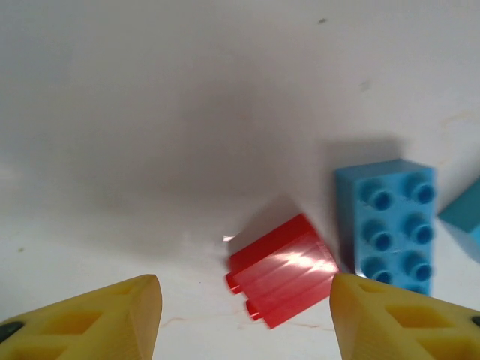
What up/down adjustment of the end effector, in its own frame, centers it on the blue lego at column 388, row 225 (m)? 0.008 up
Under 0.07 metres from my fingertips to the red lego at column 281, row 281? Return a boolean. true
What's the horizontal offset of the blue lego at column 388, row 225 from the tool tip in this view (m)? 0.054 right
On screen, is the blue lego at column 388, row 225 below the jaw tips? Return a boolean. false
